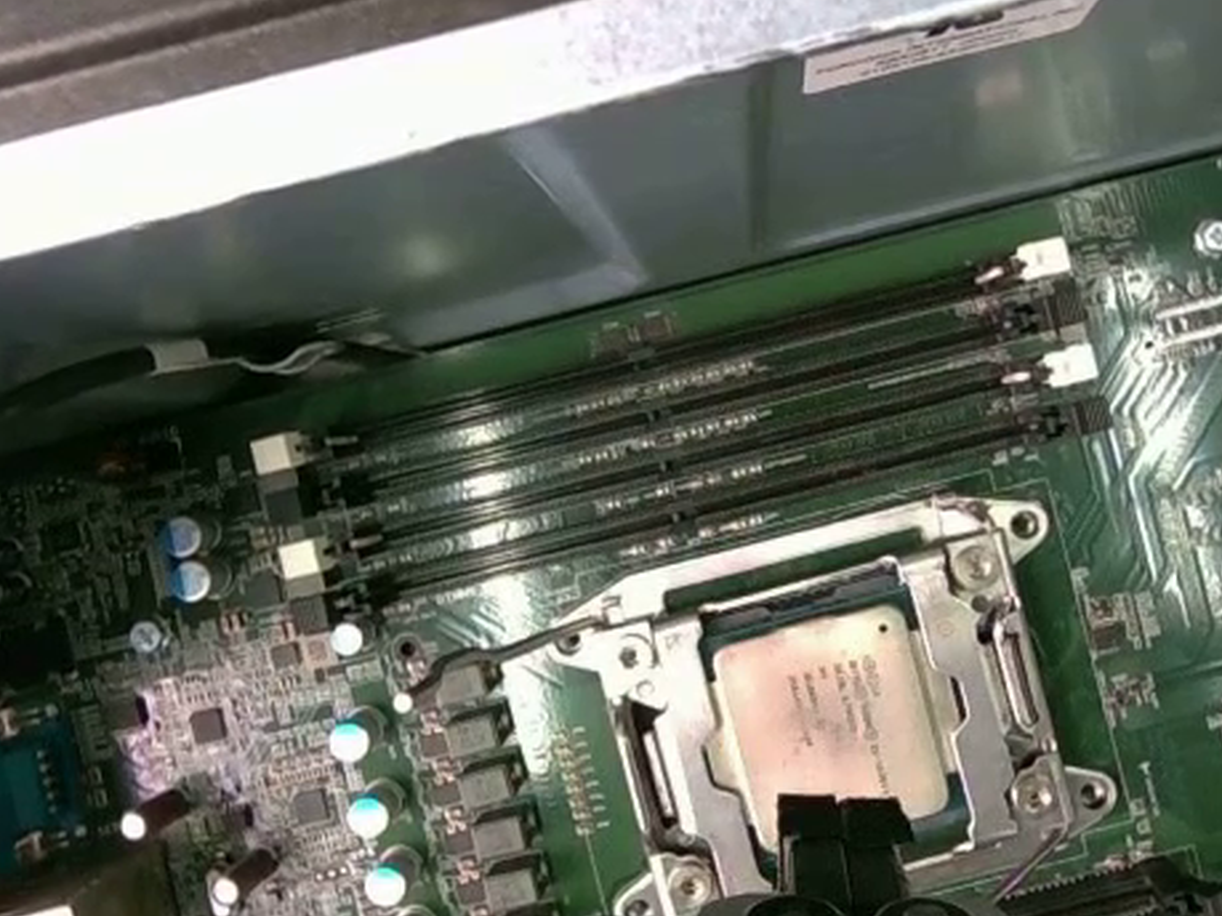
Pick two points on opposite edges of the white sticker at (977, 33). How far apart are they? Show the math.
Actual size ≈ 3.0 cm
Edges: (804, 76), (1096, 5)
Size in pixels = √((1096 - 804)² + (76 - 5)²) = 301 px
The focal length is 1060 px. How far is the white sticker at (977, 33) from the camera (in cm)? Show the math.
Depth = focal length · actual size / size in pixels = 1060 · 3.0 / 301 = 10.6 cm
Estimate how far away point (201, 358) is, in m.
0.173
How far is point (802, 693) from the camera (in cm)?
20.2
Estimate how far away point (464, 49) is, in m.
0.064
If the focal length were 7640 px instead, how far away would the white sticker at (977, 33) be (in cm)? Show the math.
Depth = focal length · actual size / size in pixels = 7640 · 3.0 / 301 = 76.1 cm
